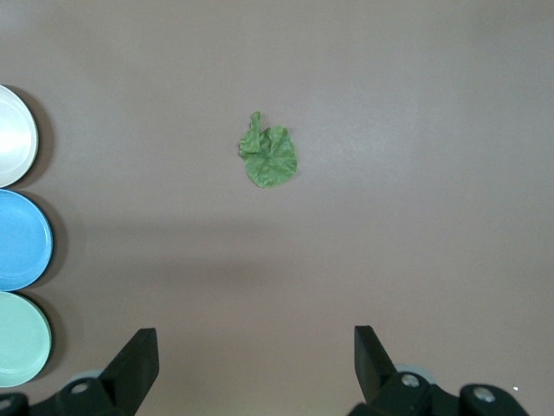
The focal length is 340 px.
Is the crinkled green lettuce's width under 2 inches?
no
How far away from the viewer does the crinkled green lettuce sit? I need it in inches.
25 inches
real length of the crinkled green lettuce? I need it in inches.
6 inches
